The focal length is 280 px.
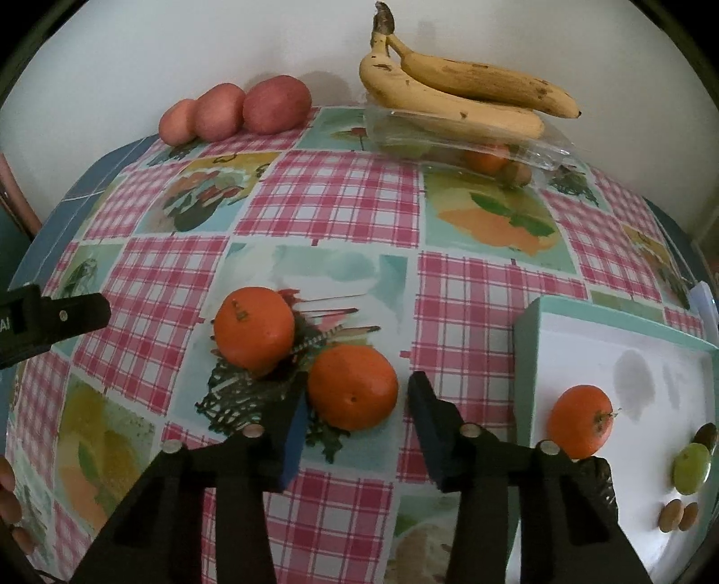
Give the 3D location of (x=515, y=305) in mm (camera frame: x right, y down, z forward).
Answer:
(89, -2, 138)

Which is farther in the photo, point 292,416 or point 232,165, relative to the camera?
point 232,165

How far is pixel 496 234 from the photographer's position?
0.532 ft

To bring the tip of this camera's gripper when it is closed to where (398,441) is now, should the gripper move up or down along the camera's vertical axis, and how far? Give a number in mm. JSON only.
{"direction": "down", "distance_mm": 23}

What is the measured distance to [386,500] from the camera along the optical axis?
0.10 metres

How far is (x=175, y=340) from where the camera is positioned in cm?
13.6

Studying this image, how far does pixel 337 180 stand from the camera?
19.2 cm

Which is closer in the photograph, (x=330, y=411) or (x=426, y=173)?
(x=330, y=411)

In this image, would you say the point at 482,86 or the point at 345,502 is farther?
the point at 482,86

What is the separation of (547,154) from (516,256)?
0.10 m

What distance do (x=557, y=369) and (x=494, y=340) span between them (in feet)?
0.14

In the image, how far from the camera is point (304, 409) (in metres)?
0.10

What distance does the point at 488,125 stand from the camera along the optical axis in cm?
15.1

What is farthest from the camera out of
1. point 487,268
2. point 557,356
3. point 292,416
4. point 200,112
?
point 200,112

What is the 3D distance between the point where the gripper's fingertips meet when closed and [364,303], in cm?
4.2

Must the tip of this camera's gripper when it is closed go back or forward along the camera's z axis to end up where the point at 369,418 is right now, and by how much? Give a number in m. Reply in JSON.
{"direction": "back", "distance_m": 0.029}

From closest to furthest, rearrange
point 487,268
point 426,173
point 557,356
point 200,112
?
point 557,356 < point 487,268 < point 426,173 < point 200,112

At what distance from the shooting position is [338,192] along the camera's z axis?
7.20 inches

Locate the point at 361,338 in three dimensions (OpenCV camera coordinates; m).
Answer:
(0.002, 0.015, 0.136)

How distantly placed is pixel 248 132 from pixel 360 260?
259mm

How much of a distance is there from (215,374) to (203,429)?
3.0 centimetres

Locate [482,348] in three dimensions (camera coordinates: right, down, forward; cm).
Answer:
(6.4, 2.0, 13.1)

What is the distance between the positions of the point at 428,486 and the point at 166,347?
15.9 centimetres

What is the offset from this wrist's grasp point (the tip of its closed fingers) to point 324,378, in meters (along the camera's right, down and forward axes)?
(-0.014, -0.010, -0.026)

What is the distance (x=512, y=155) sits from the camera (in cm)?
16.3

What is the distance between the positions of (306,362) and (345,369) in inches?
1.41

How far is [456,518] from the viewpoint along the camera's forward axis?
92 mm
